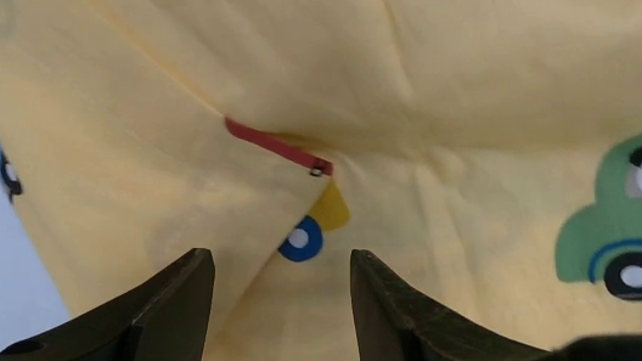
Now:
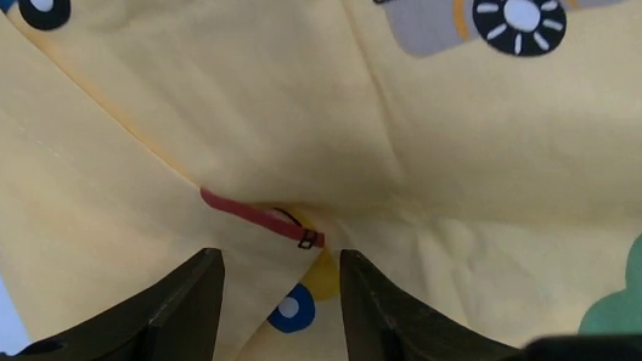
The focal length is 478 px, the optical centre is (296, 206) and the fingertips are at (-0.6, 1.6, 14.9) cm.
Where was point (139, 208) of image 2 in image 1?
[161, 144]
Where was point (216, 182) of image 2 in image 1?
[239, 110]
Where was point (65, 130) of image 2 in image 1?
[89, 70]
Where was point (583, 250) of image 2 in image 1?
[558, 171]
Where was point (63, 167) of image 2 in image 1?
[87, 107]
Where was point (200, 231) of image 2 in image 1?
[218, 165]
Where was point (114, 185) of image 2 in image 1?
[138, 123]
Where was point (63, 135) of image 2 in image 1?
[88, 75]
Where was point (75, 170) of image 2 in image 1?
[99, 110]
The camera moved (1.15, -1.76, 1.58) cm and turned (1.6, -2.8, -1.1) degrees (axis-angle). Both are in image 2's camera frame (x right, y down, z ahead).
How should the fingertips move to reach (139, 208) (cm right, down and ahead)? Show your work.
Same point in image 1: (161, 144)
Lens distortion: small
Corrected for the turn = (161, 144) rotated by (-1.6, 2.8, 1.1) degrees = (187, 156)
Shift in y = 156 - 208 = -52 px
Pixels from centre = 156 - 206 = -50 px
Depth = (focal length * move down - pixels from centre * move ahead) / shift = (478 * (-1.76) - (-50) * 1.58) / (-52) = (-841.28 - (-79)) / (-52) = -762.28 / (-52) = 14.7 cm
Right of the camera = (x - centre x) * depth / focal length = (139 - 296) * 14.7 / 478 = -4.8 cm
Down from the camera = (y - centre y) * depth / focal length = (208 - 206) * 14.7 / 478 = 0.1 cm
From the fingertips = (right, down, depth) - fingertips = (-4.8, 0.1, 14.7) - (-0.6, 1.6, 14.9) = (-4.2, -1.5, -0.2) cm
Between the fingers? maybe
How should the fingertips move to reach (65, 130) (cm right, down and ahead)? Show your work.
Same point in image 1: (89, 70)
Lens distortion: small
Corrected for the turn = (89, 70) rotated by (-1.6, 2.8, 1.1) degrees = (120, 83)
Shift in x = 120 - 65 = 55 px
Pixels from centre = 120 - 296 = -176 px
Depth = (focal length * move right - pixels from centre * move ahead) / shift = (478 * 1.15 - (-176) * 1.58) / 55 = (549.7 - (-278.08)) / 55 = 827.78 / 55 = 15.1 cm
Right of the camera = (x - centre x) * depth / focal length = (65 - 296) * 15.1 / 478 = -7.3 cm
Down from the camera = (y - centre y) * depth / focal length = (130 - 206) * 15.1 / 478 = -2.4 cm
From the fingertips = (right, down, depth) - fingertips = (-7.3, -2.4, 15.1) - (-0.6, 1.6, 14.9) = (-6.7, -4.0, 0.2) cm
Between the fingers? no
